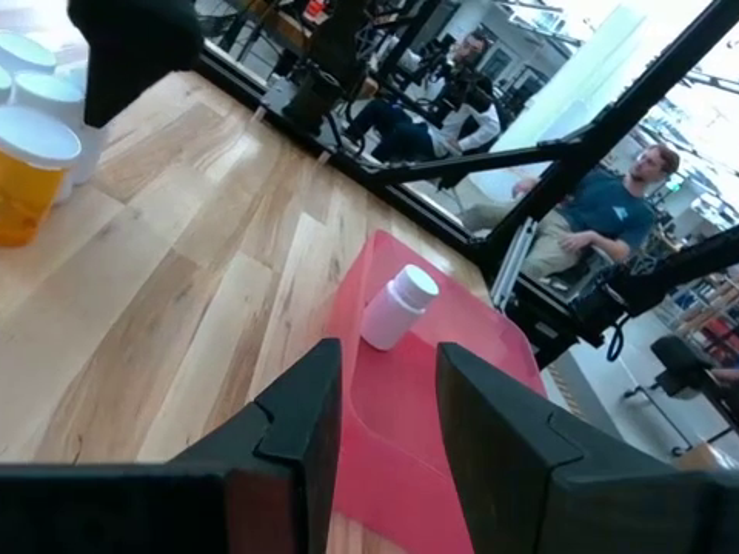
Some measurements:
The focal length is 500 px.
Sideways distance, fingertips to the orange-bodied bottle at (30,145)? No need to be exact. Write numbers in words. Left seven inches.
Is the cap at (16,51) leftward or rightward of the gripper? Left.
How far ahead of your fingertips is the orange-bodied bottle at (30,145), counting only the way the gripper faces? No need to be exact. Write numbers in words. Six inches.
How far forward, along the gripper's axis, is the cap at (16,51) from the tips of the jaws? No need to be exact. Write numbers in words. Nine inches.
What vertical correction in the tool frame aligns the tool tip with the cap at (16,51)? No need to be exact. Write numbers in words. Up three inches.
